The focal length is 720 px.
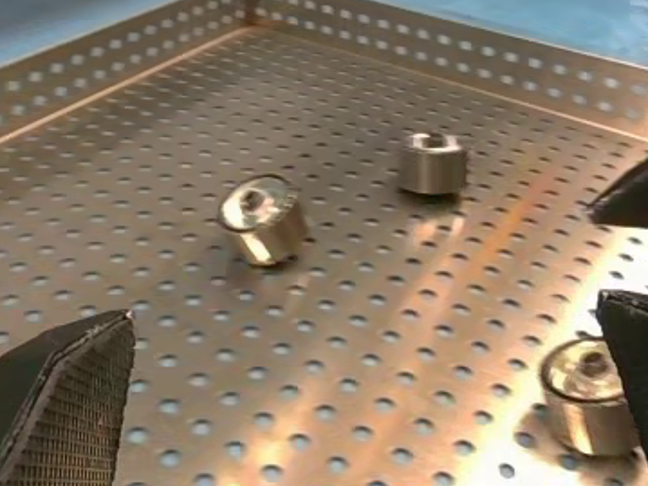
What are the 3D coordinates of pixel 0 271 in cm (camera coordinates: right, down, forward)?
(-13.5, 1.2, 29.3)

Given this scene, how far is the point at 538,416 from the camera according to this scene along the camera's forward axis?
0.804 ft

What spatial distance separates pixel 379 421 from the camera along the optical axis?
24.0 centimetres

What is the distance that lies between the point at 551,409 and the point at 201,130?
0.24 meters

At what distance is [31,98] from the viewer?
0.41 meters

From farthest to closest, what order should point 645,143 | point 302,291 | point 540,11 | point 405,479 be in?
1. point 540,11
2. point 645,143
3. point 302,291
4. point 405,479

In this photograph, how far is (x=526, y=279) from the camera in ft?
0.99

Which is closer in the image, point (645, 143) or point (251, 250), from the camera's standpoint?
point (251, 250)

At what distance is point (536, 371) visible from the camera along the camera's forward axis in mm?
260

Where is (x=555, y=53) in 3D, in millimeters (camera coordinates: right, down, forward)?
(132, -108, 408)

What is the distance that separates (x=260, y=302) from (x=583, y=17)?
1.275 ft

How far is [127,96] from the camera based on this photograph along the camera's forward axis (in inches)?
16.58

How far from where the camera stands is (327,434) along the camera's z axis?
0.23 metres

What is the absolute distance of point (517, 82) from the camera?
0.43m

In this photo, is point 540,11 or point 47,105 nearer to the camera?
point 47,105

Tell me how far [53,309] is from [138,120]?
0.15 meters

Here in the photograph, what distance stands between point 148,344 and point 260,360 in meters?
0.04

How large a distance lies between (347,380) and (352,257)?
2.65 inches

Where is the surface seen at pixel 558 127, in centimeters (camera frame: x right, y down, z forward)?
(13.3, -6.5, 40.7)

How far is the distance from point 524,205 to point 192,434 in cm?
19.4

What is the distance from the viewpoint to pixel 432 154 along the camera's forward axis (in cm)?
33.5

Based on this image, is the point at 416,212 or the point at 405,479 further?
the point at 416,212

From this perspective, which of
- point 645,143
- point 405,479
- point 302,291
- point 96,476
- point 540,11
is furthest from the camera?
point 540,11
